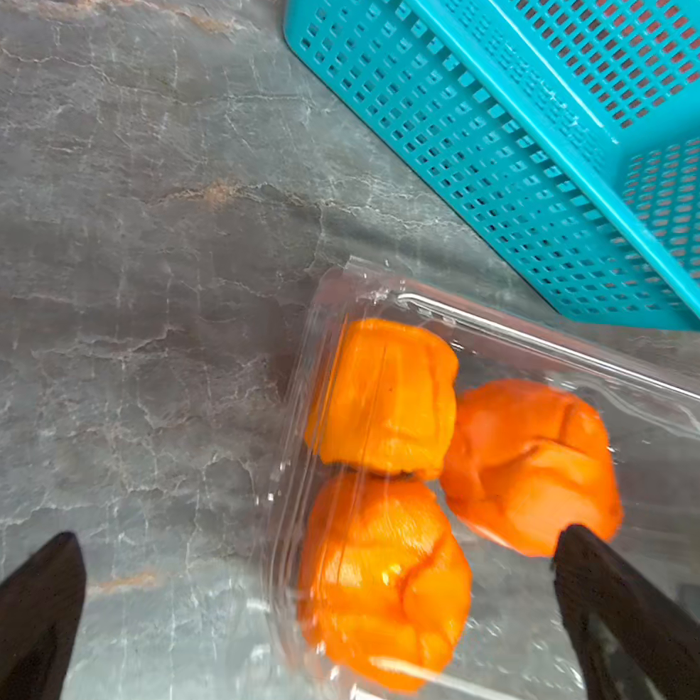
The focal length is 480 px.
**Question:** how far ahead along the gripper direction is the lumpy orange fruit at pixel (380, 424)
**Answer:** About 87 millimetres.

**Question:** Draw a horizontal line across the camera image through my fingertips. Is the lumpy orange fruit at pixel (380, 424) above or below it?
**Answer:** The lumpy orange fruit at pixel (380, 424) appears above the fingertips in the camera image.

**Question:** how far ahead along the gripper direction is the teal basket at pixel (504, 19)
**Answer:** About 398 millimetres.

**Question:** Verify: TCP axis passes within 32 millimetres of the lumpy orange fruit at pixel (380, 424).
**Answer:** no

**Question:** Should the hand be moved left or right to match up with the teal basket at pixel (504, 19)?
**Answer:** Right!

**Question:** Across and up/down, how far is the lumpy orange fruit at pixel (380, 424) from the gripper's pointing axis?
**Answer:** The gripper should go 24 millimetres right and 49 millimetres down.

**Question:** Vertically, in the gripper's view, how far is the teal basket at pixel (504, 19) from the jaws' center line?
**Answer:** Moving 90 millimetres up aligns it.

